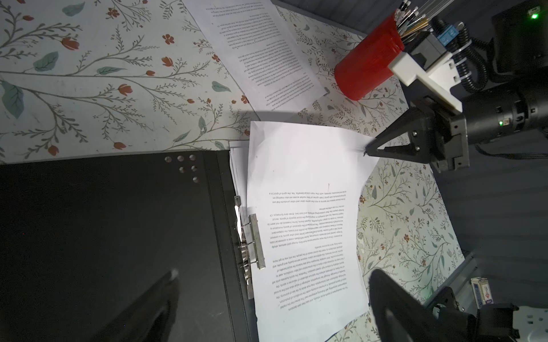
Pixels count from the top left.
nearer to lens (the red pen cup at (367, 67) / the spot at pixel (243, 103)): The spot at pixel (243, 103).
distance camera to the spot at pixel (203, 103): 302 millimeters.
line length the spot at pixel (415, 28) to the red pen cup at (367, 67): 115 millimeters.
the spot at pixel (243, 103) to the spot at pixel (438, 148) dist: 292 millimeters.
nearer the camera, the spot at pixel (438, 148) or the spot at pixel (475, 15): The spot at pixel (438, 148).
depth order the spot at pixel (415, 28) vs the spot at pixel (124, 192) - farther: The spot at pixel (415, 28).
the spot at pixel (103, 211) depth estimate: 211 millimeters.
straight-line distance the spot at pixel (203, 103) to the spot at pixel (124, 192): 158 millimeters.
